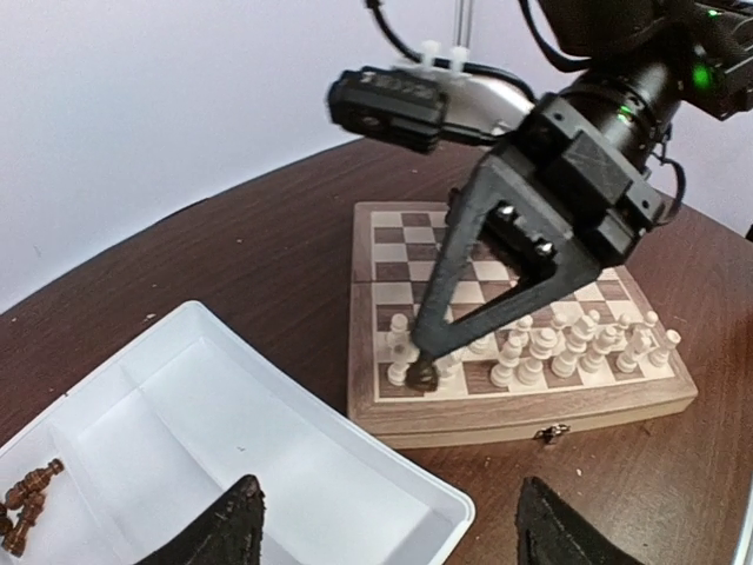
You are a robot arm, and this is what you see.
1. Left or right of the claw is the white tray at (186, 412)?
Left.
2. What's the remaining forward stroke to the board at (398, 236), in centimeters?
32.7 cm.
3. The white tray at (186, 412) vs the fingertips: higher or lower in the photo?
Higher.
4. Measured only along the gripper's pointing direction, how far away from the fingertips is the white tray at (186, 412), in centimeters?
14.2 cm.
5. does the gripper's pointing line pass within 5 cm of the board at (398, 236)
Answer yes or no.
Yes.
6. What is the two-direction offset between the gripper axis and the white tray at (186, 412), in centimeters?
Left: 15.6 cm, down: 10.6 cm.
